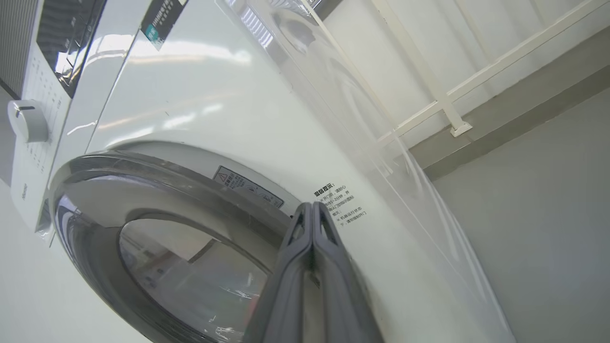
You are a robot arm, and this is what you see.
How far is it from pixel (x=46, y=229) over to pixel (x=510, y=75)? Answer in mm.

About 1557 mm

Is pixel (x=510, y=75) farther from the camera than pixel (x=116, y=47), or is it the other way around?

Pixel (x=510, y=75)

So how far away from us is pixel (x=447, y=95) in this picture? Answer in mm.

About 984 mm

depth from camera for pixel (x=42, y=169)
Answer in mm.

About 322 mm

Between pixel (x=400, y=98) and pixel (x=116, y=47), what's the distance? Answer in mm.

About 1104 mm

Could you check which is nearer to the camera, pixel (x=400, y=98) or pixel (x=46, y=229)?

Pixel (x=46, y=229)

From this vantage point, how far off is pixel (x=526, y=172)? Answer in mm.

About 693 mm

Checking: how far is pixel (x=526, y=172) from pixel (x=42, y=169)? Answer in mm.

About 1128 mm

